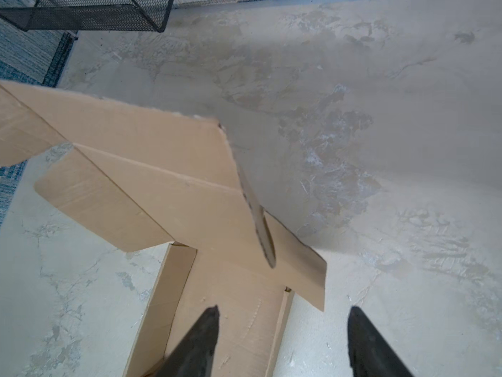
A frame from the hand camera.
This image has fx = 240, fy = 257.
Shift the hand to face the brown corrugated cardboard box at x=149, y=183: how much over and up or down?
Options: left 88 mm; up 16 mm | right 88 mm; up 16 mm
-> left 88 mm; up 16 mm
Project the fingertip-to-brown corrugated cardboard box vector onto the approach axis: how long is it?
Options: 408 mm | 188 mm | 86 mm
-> 86 mm
